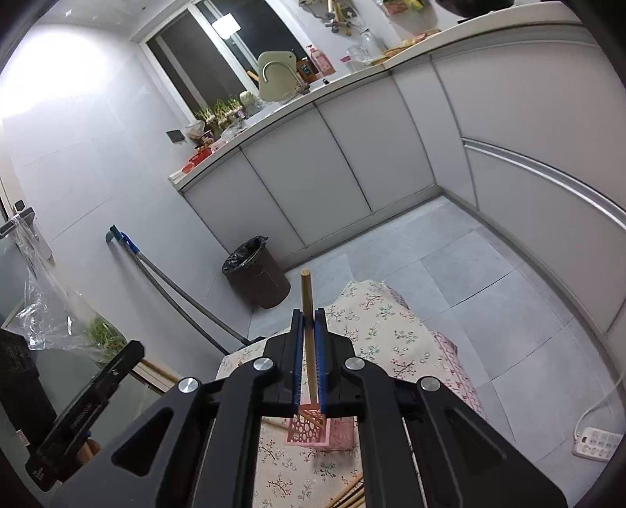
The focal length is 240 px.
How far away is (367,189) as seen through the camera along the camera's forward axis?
1.155m

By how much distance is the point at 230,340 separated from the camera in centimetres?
100.1

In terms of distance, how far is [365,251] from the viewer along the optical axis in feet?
3.897

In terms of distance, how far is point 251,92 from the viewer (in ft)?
4.496

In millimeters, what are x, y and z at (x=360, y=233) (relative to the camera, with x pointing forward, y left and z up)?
(1303, -280, 134)

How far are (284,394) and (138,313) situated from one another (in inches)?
31.20

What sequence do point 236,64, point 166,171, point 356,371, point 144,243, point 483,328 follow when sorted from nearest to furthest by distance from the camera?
point 356,371 → point 483,328 → point 144,243 → point 166,171 → point 236,64

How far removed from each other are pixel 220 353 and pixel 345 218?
893mm

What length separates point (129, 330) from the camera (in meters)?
0.562

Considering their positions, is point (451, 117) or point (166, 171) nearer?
point (451, 117)

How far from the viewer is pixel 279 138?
1.003 metres

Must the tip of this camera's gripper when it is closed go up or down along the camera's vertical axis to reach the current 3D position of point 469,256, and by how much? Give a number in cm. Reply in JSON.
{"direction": "up", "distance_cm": 4.3}

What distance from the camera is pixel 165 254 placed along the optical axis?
865mm

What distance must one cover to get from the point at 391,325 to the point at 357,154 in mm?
863

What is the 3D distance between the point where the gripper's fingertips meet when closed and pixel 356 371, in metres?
0.058

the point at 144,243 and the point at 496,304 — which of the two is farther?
the point at 144,243

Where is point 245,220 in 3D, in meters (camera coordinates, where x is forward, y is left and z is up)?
(1.225, 0.331, 0.198)

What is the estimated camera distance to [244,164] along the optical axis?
1.064 m

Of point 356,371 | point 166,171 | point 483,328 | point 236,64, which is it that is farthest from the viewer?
point 236,64

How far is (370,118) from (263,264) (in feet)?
2.813

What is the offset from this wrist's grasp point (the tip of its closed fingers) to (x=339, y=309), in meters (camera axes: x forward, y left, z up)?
(0.442, -0.071, -0.088)

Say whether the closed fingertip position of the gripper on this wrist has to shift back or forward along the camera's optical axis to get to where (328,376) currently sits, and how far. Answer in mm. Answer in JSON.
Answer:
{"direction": "back", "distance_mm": 56}

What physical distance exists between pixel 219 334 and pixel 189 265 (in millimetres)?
328

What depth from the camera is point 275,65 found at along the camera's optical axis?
1.061m

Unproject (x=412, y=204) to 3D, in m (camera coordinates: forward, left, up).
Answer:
(1.203, -0.561, 0.294)

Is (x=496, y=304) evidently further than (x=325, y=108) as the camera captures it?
No

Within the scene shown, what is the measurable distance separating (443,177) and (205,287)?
124.6cm
